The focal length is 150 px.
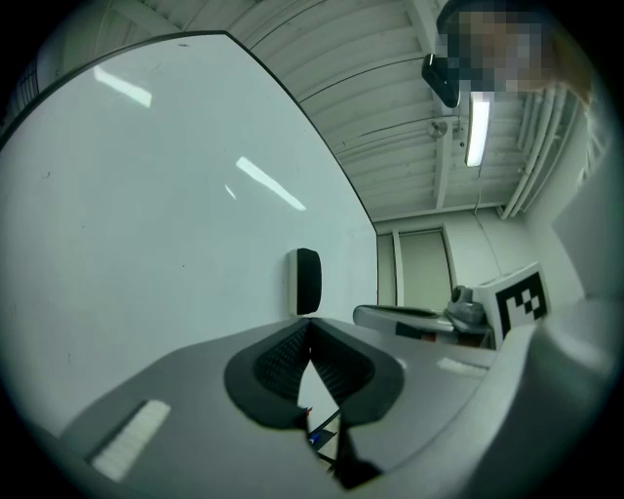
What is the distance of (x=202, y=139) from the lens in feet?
0.439

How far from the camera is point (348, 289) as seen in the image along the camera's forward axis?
0.436m

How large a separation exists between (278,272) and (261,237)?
0.201ft

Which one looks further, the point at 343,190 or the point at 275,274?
the point at 343,190

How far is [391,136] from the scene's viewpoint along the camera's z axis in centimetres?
117.1

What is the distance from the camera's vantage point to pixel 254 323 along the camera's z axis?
0.181 metres

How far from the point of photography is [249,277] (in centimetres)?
18.5

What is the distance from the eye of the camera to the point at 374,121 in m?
1.080

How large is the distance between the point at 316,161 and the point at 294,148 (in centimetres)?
8.9

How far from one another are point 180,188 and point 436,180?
2.224 m

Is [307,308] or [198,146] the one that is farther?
[307,308]

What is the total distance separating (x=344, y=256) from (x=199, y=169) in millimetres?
402

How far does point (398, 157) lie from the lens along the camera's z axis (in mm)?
1358

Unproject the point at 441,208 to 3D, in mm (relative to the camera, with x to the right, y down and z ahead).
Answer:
(1736, -545, 1577)

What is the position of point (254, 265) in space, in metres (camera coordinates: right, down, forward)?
(-0.079, 0.024, 0.195)

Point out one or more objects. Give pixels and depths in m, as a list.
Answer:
- eraser [307,282]: 0.253 m

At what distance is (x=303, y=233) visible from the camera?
0.293 meters

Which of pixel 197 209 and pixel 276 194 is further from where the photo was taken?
pixel 276 194
